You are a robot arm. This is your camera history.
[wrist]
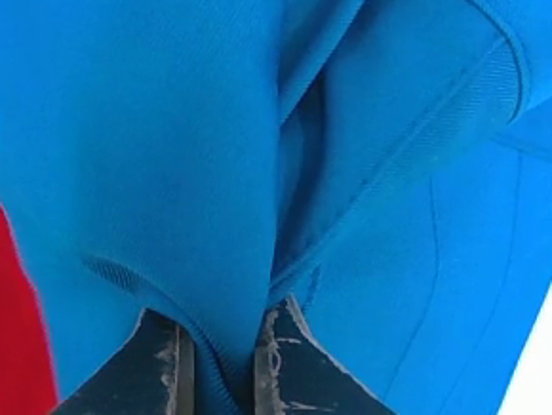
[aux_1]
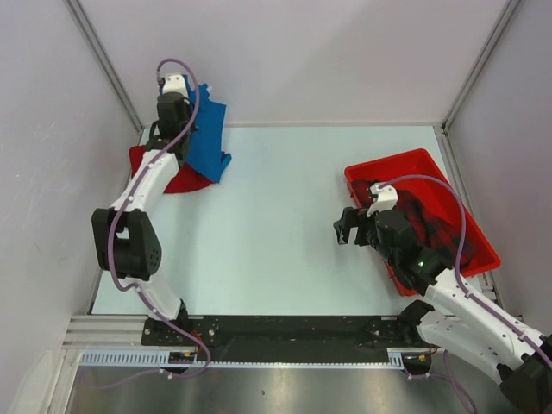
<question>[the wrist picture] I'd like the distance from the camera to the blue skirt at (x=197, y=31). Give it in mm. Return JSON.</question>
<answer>{"result_mm": 119}</answer>
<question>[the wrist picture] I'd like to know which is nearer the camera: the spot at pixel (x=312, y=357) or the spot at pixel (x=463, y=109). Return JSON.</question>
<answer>{"result": "spot at pixel (x=312, y=357)"}</answer>
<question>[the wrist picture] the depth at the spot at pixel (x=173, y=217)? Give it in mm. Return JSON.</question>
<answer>{"result_mm": 116}</answer>
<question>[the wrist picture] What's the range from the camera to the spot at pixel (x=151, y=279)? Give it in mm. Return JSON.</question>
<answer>{"result_mm": 114}</answer>
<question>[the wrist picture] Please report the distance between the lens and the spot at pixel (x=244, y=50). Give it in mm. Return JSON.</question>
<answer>{"result_mm": 119}</answer>
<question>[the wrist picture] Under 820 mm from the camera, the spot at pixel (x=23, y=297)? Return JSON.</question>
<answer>{"result": true}</answer>
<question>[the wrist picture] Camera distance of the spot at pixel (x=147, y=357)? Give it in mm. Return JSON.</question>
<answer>{"result_mm": 99}</answer>
